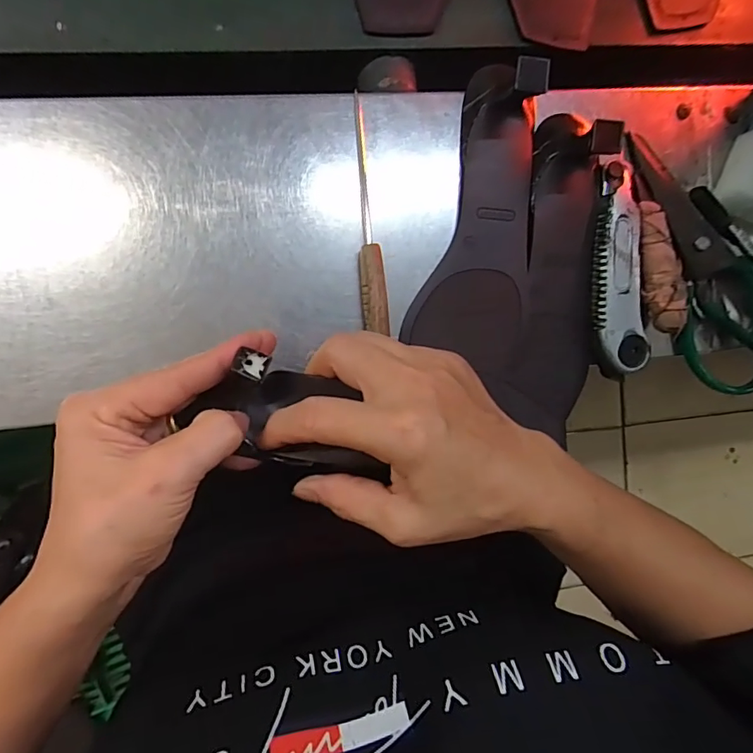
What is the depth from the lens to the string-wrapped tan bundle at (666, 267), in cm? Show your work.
Edge pixels: (660, 206), (666, 334)
Actual span across the view ≈ 9.2 cm
Apparent span = √((666 − 660)² + (334 − 206)²) = 128 px
Focal length ≈ 500 px
Depth = focal length × actual span / apparent span = 500 × 9.2 / 128 = 35.9 cm
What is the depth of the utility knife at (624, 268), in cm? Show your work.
Edge pixels: (606, 156), (624, 376)
Actual span across the view ≈ 15.7 cm
Apparent span = √((624 − 606)² + (376 − 156)²) = 221 px
Depth = focal length × actual span / apparent span = 500 × 15.7 / 221 = 35.5 cm
